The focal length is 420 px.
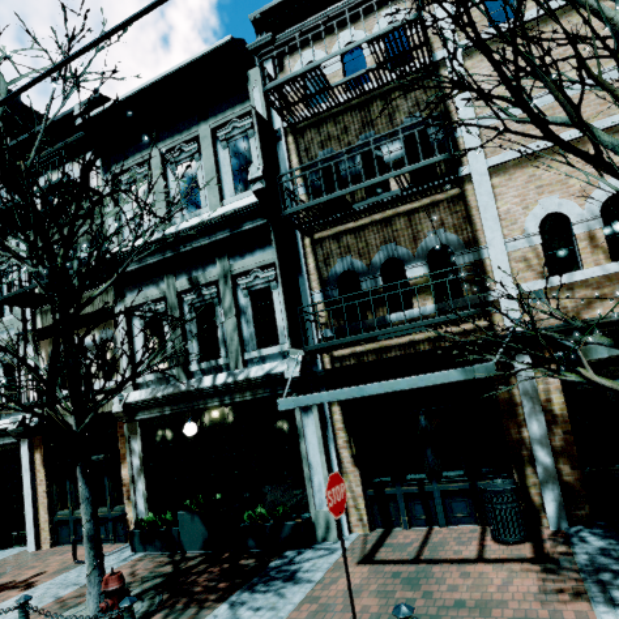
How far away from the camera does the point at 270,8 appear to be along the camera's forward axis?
10290 mm

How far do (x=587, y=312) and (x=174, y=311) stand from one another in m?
8.88

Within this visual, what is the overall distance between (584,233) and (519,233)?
1.05 m

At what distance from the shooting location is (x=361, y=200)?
9081mm

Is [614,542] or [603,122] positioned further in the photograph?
[603,122]

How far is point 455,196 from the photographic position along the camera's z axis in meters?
8.22

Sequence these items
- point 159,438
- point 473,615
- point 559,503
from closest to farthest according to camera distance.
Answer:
point 473,615 < point 559,503 < point 159,438

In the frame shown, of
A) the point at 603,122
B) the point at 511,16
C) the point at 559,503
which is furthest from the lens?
the point at 511,16

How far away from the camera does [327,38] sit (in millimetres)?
9963

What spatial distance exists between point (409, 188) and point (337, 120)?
109 inches

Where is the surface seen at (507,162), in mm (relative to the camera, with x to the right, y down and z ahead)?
(3749, -2746, 7880)

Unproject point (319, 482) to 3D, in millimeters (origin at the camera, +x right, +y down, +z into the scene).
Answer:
(216, 3539, 8270)

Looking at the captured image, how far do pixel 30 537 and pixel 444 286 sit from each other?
12909 mm

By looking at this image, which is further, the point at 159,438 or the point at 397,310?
the point at 159,438

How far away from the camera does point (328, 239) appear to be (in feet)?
30.5

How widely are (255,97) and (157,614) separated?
10.3 m

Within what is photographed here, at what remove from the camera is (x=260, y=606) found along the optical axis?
229 inches

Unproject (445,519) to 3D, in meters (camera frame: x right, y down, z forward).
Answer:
(2.64, 4.05, 7.62)

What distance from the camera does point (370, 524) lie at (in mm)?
8196

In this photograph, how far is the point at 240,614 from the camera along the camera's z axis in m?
5.69

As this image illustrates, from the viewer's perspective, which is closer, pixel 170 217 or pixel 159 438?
pixel 170 217

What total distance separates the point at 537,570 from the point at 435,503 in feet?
8.08

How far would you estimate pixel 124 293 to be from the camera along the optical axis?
451 inches
